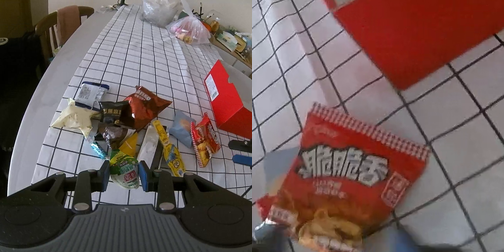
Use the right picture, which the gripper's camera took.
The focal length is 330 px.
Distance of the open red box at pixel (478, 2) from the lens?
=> around 20.5 centimeters
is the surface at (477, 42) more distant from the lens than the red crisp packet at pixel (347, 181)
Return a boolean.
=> true
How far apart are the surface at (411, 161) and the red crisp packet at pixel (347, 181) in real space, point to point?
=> around 4.7 centimeters
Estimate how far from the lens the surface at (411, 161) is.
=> around 22.4 centimeters
